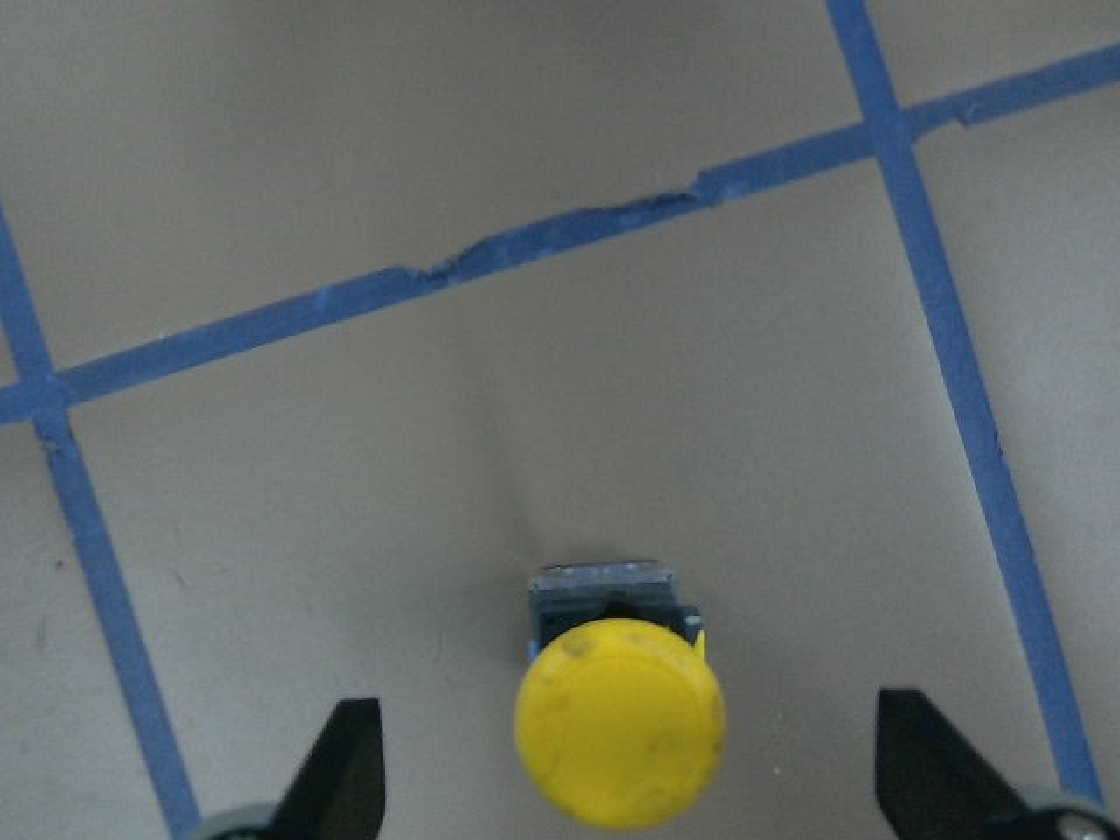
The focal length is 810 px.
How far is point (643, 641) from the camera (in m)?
0.145
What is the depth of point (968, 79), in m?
0.215
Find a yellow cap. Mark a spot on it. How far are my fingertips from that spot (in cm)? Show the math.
Where the fingertips would meet: pixel (623, 713), depth ≈ 16.0 cm
Yellow cap: pixel (620, 704), depth ≈ 14.3 cm
Forward = object depth − fingertip depth = 14.3 − 16.0 = -1.7 cm
Right of the fingertips ≈ -0.2 cm
Down from the fingertips ≈ -0.8 cm
Straight-line distance = √(forward² + right² + down²) = √((-1.7)² + (-0.2)² + (-0.8)²) = 1.9 cm
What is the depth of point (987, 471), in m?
0.217
